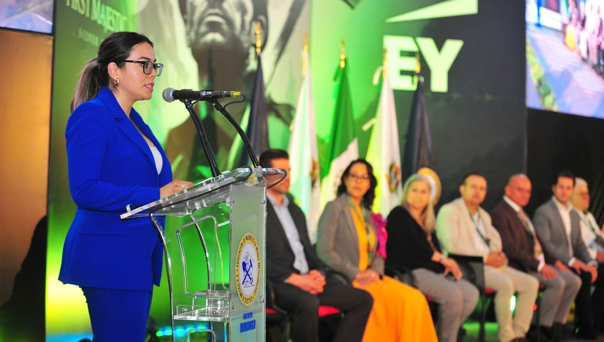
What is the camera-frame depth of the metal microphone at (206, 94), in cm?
229.3
